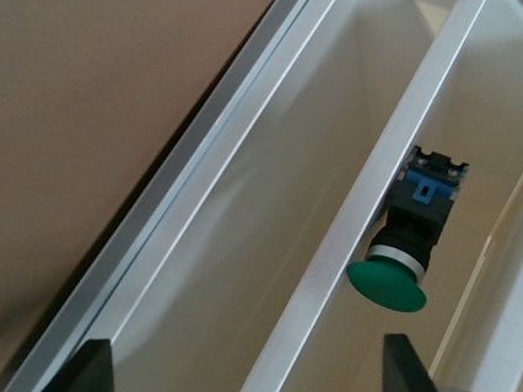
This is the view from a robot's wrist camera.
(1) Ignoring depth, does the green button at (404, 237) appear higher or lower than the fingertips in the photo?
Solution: higher
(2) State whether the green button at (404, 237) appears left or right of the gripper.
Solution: right
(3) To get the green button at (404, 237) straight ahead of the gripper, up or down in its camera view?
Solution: up
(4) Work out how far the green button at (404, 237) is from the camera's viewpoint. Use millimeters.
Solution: 189
